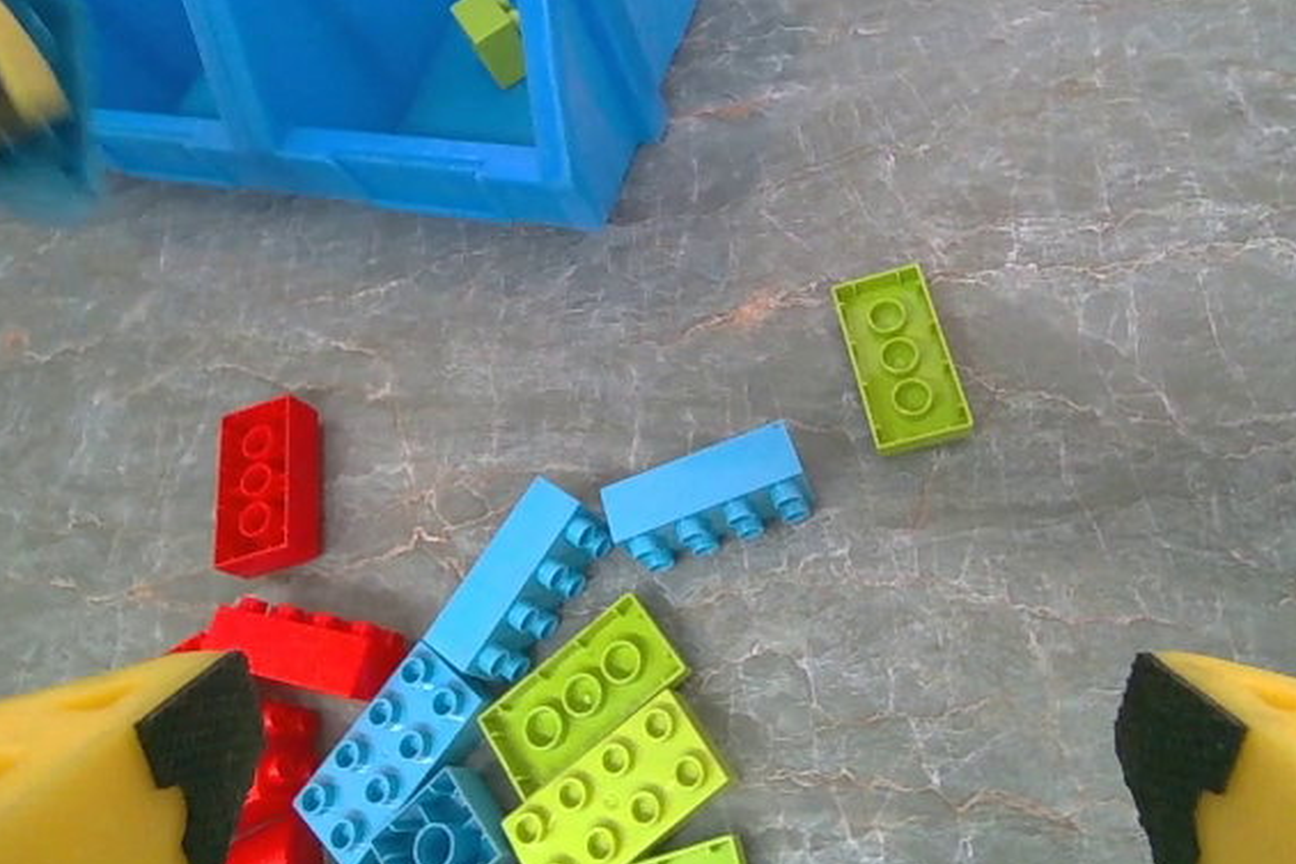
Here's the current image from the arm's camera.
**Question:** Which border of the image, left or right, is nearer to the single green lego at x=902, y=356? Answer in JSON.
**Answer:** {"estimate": "right"}

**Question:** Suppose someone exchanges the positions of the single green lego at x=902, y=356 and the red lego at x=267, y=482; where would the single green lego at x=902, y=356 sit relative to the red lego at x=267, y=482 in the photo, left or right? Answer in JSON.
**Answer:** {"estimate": "left"}

